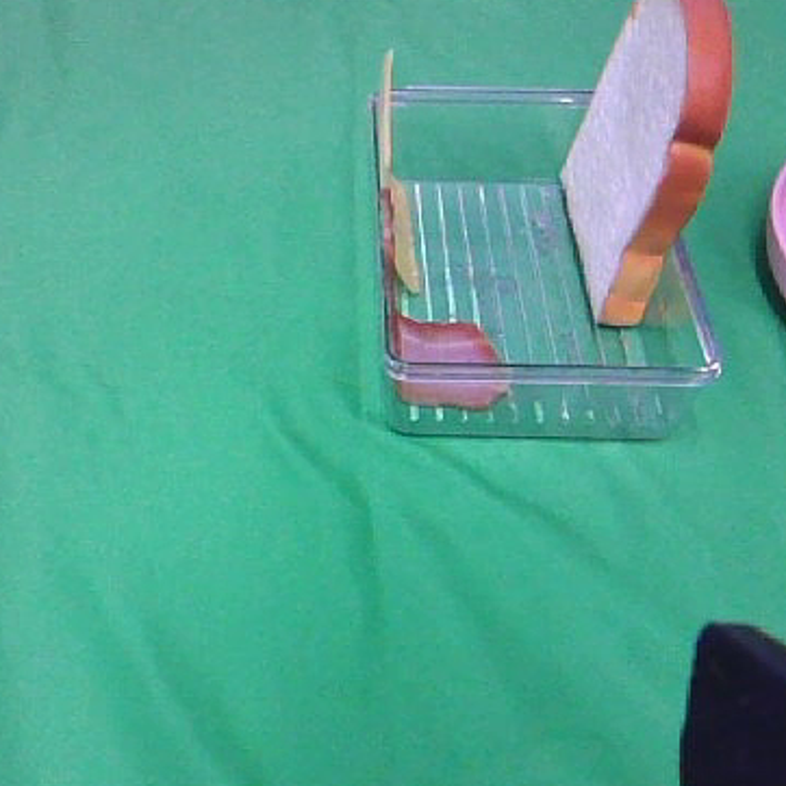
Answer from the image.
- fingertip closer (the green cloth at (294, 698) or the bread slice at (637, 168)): green cloth
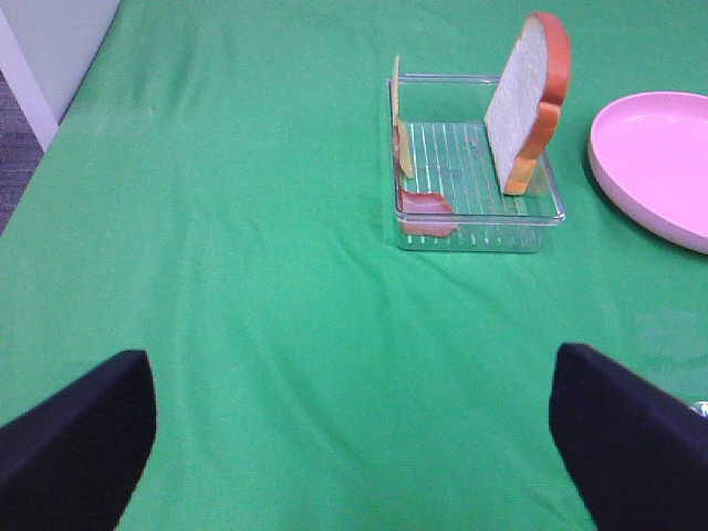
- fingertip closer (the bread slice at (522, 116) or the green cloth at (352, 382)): green cloth
